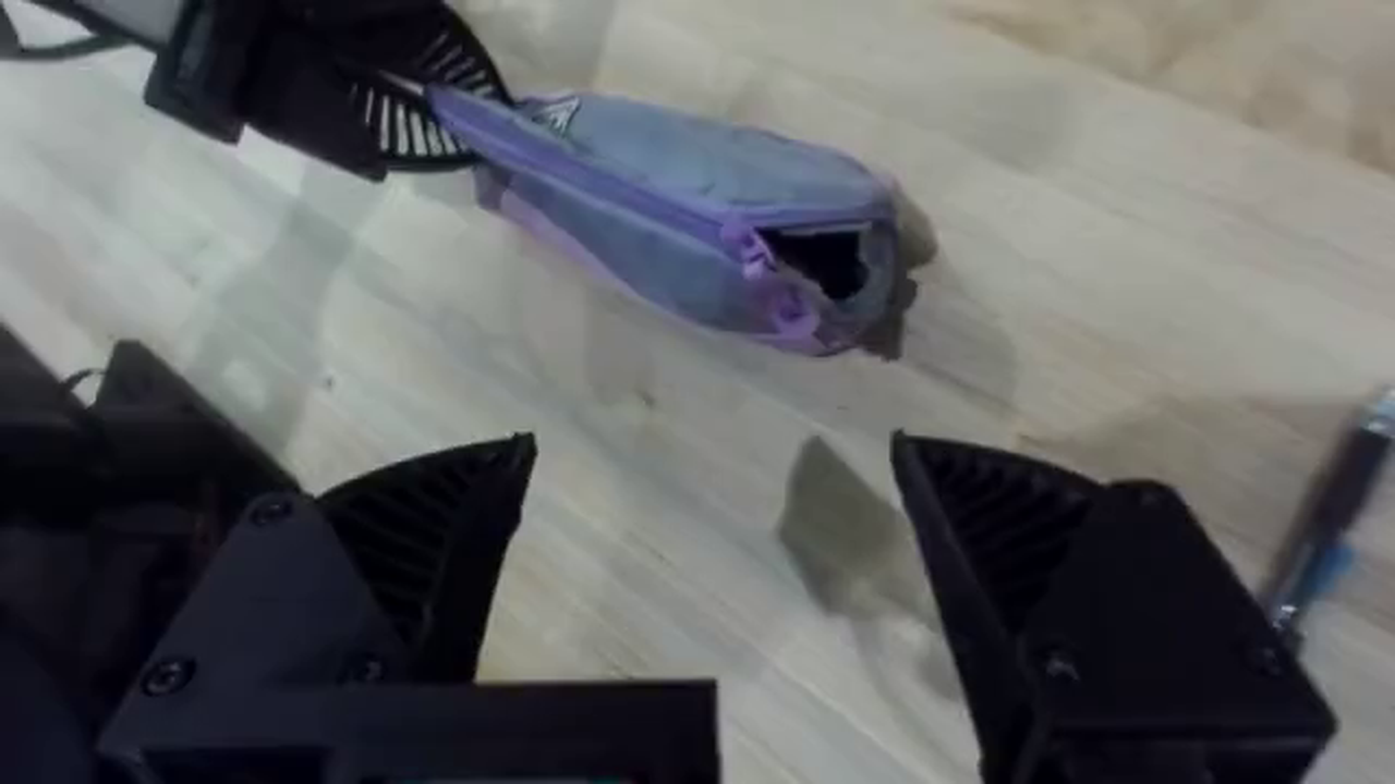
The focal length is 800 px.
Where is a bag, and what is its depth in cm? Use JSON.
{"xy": [733, 218], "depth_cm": 27.7}
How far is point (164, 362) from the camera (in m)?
0.548
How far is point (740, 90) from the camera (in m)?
0.373
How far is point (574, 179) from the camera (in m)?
0.305
